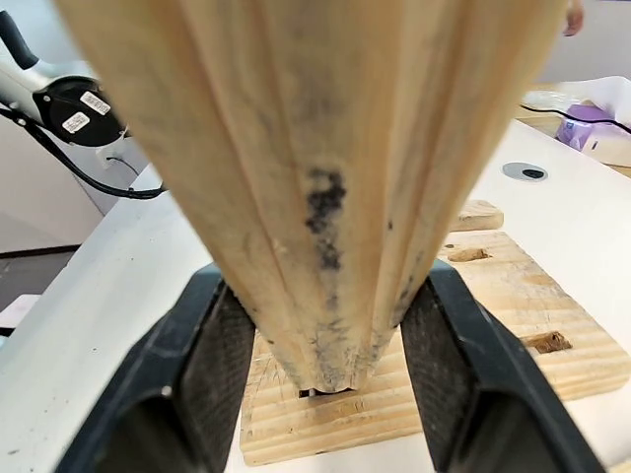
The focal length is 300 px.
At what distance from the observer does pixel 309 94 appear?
0.04 m

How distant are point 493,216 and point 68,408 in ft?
1.30

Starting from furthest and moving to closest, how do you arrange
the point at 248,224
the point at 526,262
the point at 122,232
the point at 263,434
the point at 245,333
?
the point at 122,232 → the point at 526,262 → the point at 263,434 → the point at 245,333 → the point at 248,224

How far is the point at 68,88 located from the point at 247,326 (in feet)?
1.13

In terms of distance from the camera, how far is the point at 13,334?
0.848ft

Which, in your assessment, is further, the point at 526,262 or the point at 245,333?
the point at 526,262

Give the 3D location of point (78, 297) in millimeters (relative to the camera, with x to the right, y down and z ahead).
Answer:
(-235, 50, 288)

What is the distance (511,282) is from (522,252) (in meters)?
0.04

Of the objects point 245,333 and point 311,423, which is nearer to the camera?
point 245,333

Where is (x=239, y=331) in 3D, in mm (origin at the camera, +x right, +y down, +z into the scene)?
(-20, 21, 72)

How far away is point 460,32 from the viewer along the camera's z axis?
0.04 metres

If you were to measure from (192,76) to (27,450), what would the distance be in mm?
271

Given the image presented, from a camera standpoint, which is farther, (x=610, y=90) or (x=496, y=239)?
(x=610, y=90)

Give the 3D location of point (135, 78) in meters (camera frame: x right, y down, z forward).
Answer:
(-0.025, -0.022, 0.040)

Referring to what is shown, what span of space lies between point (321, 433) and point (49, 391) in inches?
8.09

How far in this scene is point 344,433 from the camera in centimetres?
16.1

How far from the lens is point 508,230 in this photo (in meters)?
0.32

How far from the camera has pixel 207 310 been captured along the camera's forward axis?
0.06 metres

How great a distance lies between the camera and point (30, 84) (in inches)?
10.78

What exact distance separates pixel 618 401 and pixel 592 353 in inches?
1.90

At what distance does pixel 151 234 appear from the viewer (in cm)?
36.1

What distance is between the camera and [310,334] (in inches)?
3.09

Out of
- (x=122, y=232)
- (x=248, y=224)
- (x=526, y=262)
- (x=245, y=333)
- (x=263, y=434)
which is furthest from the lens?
(x=122, y=232)
